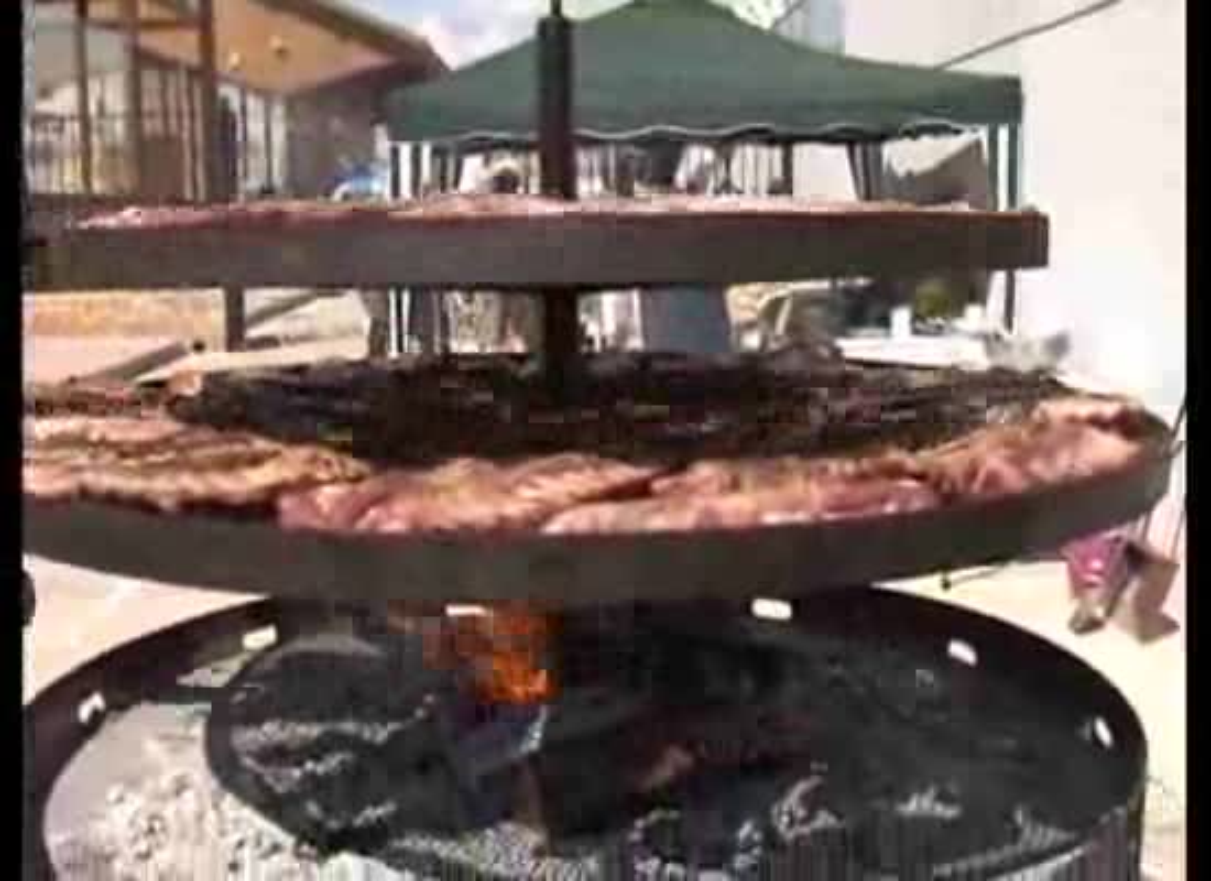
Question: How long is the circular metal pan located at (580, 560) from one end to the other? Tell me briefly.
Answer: Around 1.14 metres, longest side.

